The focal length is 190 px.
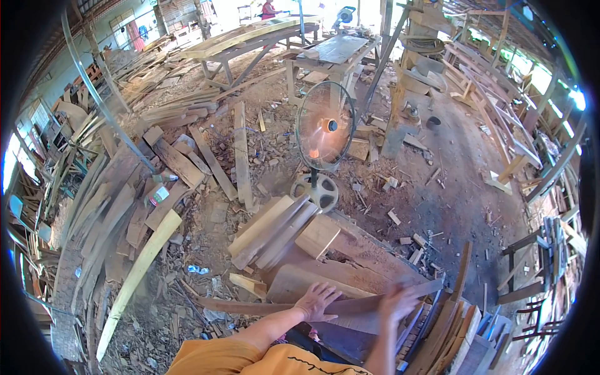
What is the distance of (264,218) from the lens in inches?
29.44

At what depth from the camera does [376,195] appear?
1538mm

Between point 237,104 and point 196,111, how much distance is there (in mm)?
564

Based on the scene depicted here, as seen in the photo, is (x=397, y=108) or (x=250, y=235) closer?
(x=250, y=235)

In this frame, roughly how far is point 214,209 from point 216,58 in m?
1.879

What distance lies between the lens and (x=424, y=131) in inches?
76.15

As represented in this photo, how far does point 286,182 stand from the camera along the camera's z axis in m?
1.680

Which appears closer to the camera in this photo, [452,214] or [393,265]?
[393,265]

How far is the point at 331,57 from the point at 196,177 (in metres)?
1.696

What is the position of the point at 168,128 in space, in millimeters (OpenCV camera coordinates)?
(-1796, -815, 2095)

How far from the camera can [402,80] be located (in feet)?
3.206

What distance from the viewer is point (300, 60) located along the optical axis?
1.473 meters

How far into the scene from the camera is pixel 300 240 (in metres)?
0.700

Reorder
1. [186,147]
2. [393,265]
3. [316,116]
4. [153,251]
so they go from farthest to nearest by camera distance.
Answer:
[186,147]
[153,251]
[316,116]
[393,265]

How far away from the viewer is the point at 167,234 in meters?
1.397

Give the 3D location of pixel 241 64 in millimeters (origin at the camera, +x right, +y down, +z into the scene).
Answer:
(-1132, -2390, 3027)

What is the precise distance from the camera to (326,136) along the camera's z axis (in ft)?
5.911

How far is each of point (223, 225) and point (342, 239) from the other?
3.730 feet

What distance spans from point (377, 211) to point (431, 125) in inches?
61.80

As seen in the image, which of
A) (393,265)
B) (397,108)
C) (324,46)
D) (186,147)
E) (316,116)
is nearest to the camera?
(393,265)

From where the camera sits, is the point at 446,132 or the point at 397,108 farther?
the point at 446,132

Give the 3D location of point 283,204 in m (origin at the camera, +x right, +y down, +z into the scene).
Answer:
(-0.071, 0.065, 0.791)

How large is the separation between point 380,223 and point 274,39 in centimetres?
283.0
